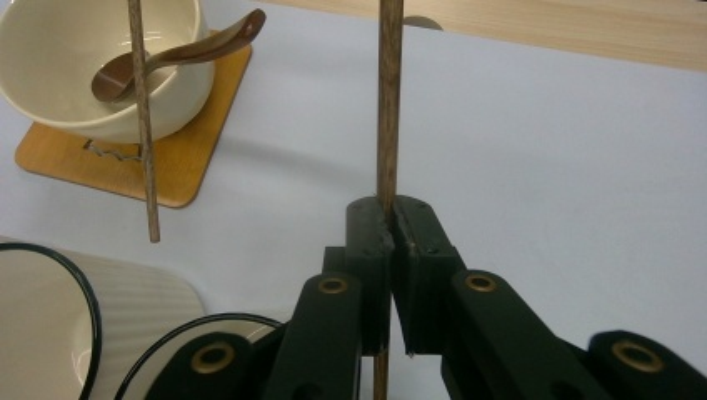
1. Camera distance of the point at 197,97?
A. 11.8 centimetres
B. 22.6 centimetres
B
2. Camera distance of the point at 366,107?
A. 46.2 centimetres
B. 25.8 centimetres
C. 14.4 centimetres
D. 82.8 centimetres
B
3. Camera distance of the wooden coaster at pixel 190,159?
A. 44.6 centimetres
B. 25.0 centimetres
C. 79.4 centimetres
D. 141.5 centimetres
B
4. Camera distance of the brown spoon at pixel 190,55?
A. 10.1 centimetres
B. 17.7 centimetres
B
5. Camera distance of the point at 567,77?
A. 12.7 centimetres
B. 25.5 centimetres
B
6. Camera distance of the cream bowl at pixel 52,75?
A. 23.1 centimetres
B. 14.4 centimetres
A
